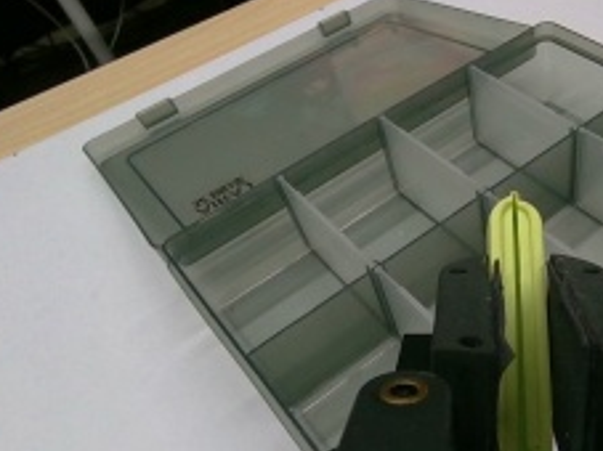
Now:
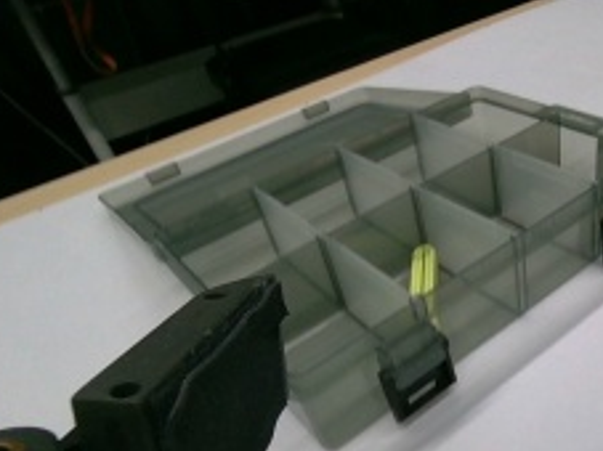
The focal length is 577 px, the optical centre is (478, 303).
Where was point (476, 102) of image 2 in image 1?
[543, 41]
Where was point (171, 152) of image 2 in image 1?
[164, 71]
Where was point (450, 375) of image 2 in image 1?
out of view
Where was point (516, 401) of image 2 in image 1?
out of view
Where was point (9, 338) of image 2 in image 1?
[2, 348]
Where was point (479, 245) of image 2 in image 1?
hidden
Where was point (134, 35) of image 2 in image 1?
out of view
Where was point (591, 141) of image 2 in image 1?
out of view
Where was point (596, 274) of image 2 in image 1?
out of view
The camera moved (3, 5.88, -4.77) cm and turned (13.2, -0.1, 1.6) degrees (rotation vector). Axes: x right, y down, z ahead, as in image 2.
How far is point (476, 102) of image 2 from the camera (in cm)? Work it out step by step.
Same point in image 1: (543, 41)
Lens distortion: small
Corrected for the turn = (543, 41) rotated by (-13.2, 0.1, -1.6) degrees = (534, 187)
Shift in y = 187 - 102 = 85 px
Pixels from centre = 187 - 303 = -116 px
Depth = (focal length * move down - pixels from centre * move ahead) / shift = (577 * 5.88 - (-116) * (-4.77)) / 85 = (3392.76 - 553.32) / 85 = 2839.44 / 85 = 33.4 cm
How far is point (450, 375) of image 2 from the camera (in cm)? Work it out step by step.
Same point in image 1: out of view, so can't triangulate
Depth by eye: about 20.8 cm
